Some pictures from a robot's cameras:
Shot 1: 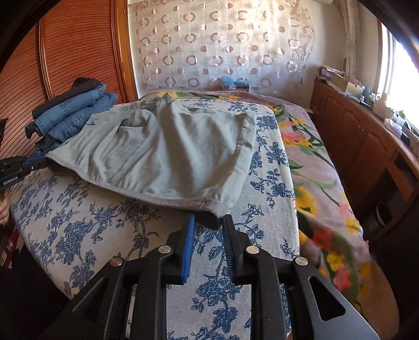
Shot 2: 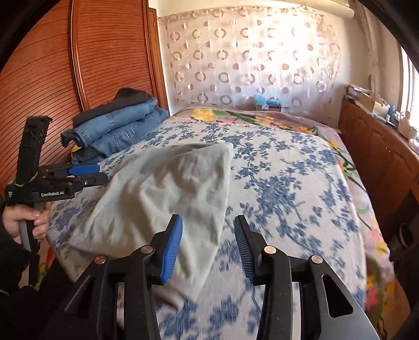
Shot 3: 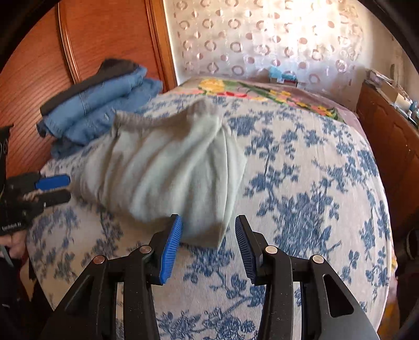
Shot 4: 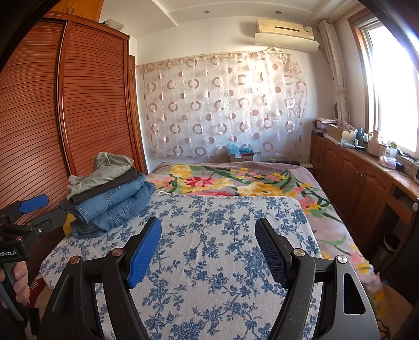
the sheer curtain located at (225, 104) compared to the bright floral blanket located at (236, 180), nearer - the bright floral blanket
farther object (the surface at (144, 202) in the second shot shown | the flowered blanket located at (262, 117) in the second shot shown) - the flowered blanket located at (262, 117) in the second shot shown
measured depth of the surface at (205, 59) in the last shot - 171.6 cm
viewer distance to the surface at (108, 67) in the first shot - 89.4 cm
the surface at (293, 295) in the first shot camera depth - 5.4 cm
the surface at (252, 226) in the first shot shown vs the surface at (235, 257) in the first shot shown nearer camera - the surface at (235, 257) in the first shot shown
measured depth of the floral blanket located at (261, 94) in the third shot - 96.2 cm
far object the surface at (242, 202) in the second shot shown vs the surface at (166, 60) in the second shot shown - the surface at (166, 60) in the second shot shown
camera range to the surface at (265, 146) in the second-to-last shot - 20.4 cm
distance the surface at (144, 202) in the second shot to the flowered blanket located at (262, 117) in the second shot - 124.9 cm
